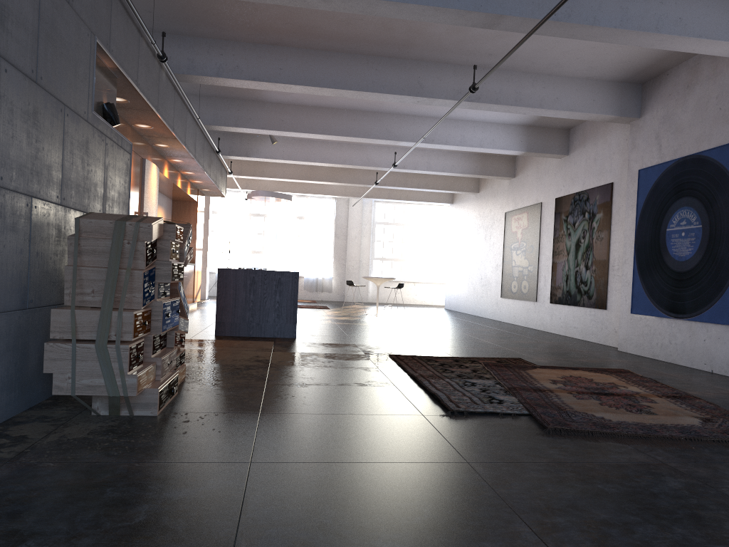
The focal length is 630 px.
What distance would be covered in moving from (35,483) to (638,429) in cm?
343

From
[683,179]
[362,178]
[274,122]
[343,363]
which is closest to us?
[343,363]

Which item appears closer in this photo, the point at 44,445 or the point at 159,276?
the point at 44,445

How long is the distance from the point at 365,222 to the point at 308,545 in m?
21.1

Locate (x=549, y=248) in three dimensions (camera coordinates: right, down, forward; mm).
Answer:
(3228, -799, 12890)

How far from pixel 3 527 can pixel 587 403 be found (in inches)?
156

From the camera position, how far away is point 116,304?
3.97 m

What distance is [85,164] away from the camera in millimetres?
4855

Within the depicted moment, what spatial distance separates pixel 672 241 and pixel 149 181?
728 centimetres

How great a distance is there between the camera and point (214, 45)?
8307mm

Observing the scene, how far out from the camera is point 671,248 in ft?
27.5

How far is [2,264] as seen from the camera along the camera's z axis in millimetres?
3532

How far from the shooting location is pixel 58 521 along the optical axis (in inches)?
89.4

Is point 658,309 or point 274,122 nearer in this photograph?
point 658,309

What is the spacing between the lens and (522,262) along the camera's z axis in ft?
46.9

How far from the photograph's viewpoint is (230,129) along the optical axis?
11.4 metres

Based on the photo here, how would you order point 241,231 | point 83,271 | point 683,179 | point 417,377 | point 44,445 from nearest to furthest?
point 44,445 → point 83,271 → point 417,377 → point 683,179 → point 241,231

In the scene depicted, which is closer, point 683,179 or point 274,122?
point 683,179

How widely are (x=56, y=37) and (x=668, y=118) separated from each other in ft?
24.5

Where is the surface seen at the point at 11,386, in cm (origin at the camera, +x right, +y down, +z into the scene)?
(-224, 58, 372)

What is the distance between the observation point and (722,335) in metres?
7.33

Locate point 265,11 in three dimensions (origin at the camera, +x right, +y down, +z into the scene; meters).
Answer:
(-1.47, -3.22, 7.36)

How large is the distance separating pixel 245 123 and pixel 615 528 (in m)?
10.1
